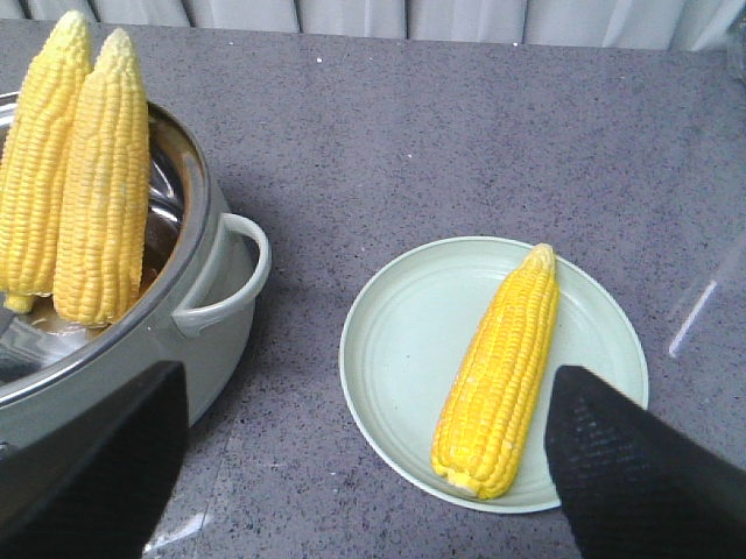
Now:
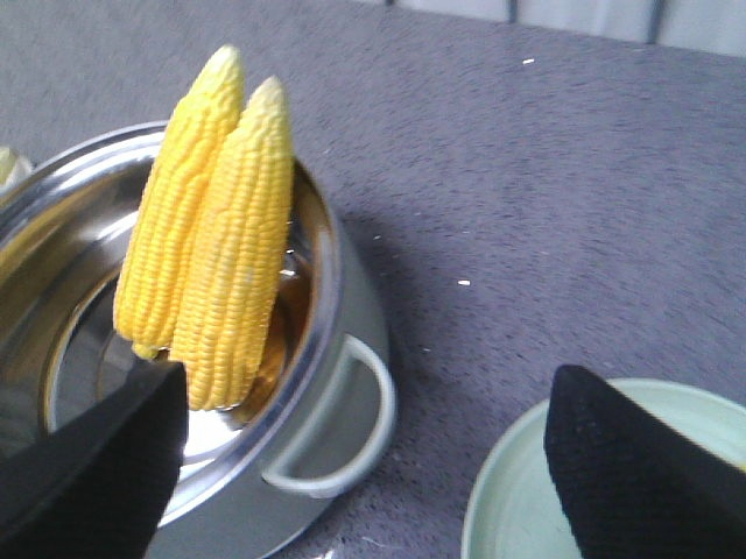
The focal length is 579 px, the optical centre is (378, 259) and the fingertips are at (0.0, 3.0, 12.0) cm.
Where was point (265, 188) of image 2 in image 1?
[128, 113]
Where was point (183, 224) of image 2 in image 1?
[50, 163]
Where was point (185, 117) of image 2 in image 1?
[42, 68]
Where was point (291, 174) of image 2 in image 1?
[147, 106]
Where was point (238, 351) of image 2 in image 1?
[122, 260]
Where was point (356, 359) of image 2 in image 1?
[232, 231]
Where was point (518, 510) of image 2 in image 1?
[377, 350]
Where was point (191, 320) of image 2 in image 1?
[74, 238]
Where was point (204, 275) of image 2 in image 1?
[82, 194]
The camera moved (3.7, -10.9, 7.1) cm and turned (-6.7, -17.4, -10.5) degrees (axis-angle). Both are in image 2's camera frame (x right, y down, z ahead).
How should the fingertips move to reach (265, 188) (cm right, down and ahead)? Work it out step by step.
Same point in image 1: (128, 113)
Lens distortion: small
Corrected for the turn = (128, 113) rotated by (6.7, 17.4, 10.5) degrees = (346, 25)
Disparity in y = 25 − 188 = -163 px
Pixels from centre = 25 − 259 = -234 px
Depth = (focal length × move down − pixels from centre × move ahead) ÷ disparity = (579 × (-10.9) − (-234) × 7.1) ÷ (-163) = (-6311.1 − (-1661.4)) ÷ (-163) = -4649.7 ÷ (-163) = 28.5 cm
Right of the camera = (x − centre x) × depth ÷ focal length = (265 − 378) × 28.5 ÷ 579 = -5.6 cm
Down from the camera = (y − centre y) × depth ÷ focal length = (188 − 259) × 28.5 ÷ 579 = -3.5 cm
From the fingertips = (right, down, depth) − fingertips = (-5.6, -3.5, 28.5) − (0.0, 3.0, 12.0) = (-5.6, -6.5, 16.5) cm
Would the fingertips close on that exact spot? no
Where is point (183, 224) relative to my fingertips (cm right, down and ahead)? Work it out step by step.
Same point in image 1: (50, 163)
Lens distortion: small
Corrected for the turn = (50, 163) rotated by (6.7, 17.4, 10.5) degrees = (273, 67)
Disparity in y = 67 − 224 = -157 px
Pixels from centre = 67 − 259 = -192 px
Depth = (focal length × move down − pixels from centre × move ahead) ÷ disparity = (579 × (-10.9) − (-192) × 7.1) ÷ (-157) = (-6311.1 − (-1363.2)) ÷ (-157) = -4947.9 ÷ (-157) = 31.5 cm
Right of the camera = (x − centre x) × depth ÷ focal length = (183 − 378) × 31.5 ÷ 579 = -10.6 cm
Down from the camera = (y − centre y) × depth ÷ focal length = (224 − 259) × 31.5 ÷ 579 = -1.9 cm
From the fingertips = (right, down, depth) − fingertips = (-10.6, -1.9, 31.5) − (0.0, 3.0, 12.0) = (-10.6, -4.9, 19.5) cm
Would the fingertips close on that exact spot? no
